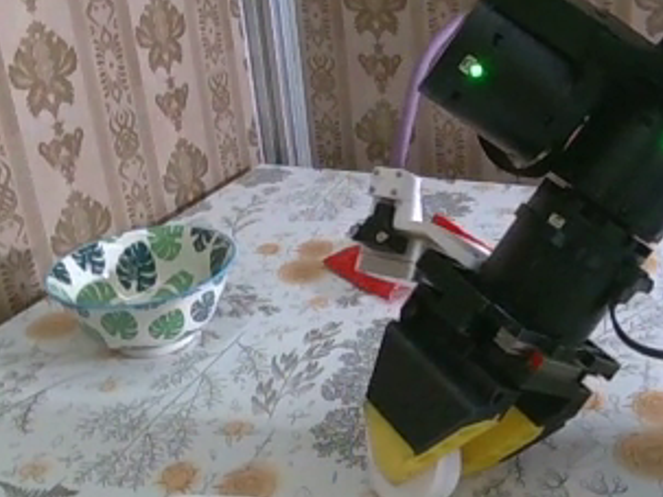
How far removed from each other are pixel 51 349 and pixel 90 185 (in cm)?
17.4

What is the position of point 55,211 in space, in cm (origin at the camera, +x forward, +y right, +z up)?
(68.1, -21.7, 3.0)

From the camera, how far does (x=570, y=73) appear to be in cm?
33.9

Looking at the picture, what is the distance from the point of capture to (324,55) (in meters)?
0.88

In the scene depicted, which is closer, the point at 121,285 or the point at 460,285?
the point at 460,285

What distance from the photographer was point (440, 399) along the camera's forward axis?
1.166 ft

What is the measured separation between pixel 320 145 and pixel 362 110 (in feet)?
0.23

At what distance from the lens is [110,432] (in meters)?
0.49

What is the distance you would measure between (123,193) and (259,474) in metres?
0.37

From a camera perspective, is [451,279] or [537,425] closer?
[451,279]

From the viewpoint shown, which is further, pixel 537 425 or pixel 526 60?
pixel 537 425

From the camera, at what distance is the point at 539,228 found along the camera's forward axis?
35.8 cm

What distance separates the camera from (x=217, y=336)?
575 mm

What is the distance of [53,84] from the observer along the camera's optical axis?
0.66 meters

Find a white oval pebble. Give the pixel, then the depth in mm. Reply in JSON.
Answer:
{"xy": [421, 484], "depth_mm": 393}

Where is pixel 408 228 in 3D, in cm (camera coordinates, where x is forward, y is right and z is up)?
(41.1, 3.7, 1.0)

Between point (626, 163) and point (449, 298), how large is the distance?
9.1 cm

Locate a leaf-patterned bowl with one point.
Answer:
(141, 285)

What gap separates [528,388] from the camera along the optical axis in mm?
356
